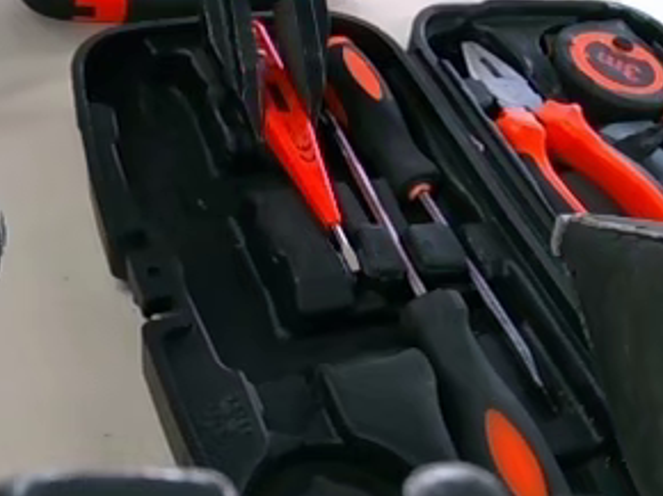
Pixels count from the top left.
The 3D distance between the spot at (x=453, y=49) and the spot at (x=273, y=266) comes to 0.16m.
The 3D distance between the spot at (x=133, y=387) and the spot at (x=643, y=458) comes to 0.21m.
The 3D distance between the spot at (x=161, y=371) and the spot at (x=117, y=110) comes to 0.12m.
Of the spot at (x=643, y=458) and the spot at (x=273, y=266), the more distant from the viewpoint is the spot at (x=273, y=266).
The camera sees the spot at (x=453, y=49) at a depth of 0.41m.
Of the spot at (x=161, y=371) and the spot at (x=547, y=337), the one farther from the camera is the spot at (x=547, y=337).
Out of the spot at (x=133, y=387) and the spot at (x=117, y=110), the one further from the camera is the spot at (x=117, y=110).
